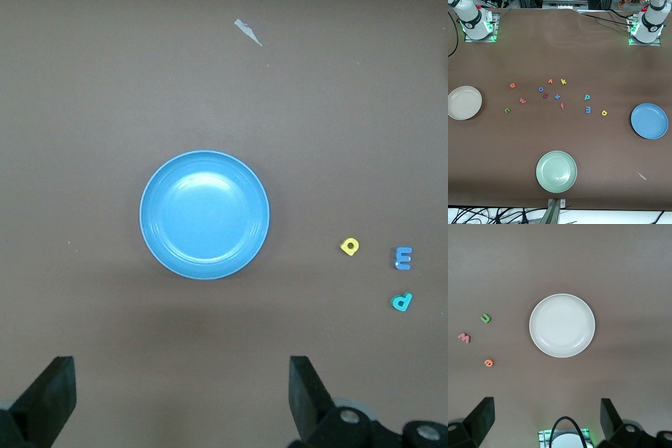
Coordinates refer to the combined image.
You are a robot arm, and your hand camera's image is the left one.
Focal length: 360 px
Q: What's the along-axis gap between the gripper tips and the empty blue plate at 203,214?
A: Roughly 0.413 m.
